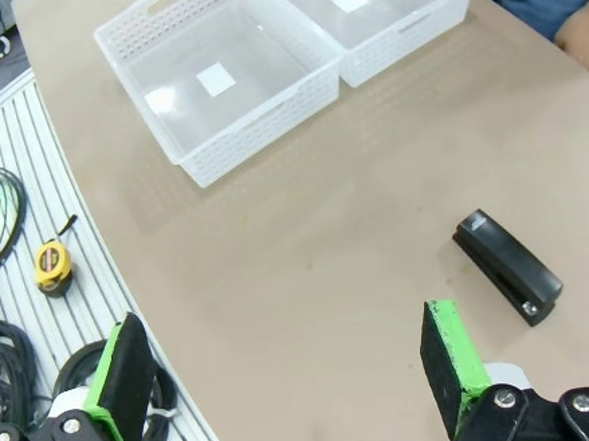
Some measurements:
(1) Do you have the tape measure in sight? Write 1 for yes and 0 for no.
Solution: 1
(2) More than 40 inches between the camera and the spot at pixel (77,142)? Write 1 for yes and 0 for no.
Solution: 0
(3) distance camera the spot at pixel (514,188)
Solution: About 18.5 inches
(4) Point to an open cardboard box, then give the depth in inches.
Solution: The camera can't see the open cardboard box from here.
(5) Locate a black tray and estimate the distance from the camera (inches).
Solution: No black tray in view, so I can't say.
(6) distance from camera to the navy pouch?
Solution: I don't see a navy pouch.
